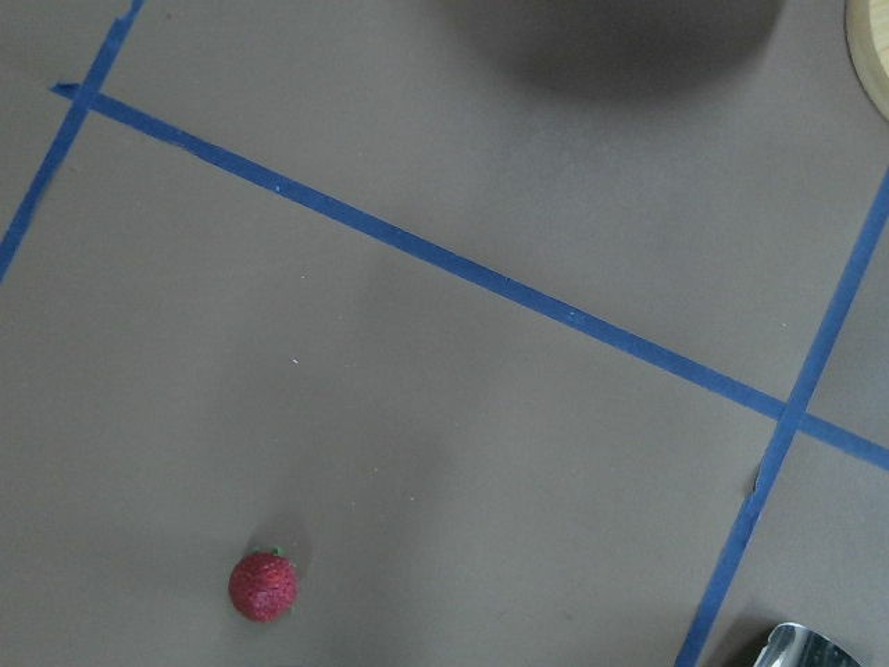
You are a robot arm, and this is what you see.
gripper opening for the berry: 32 mm
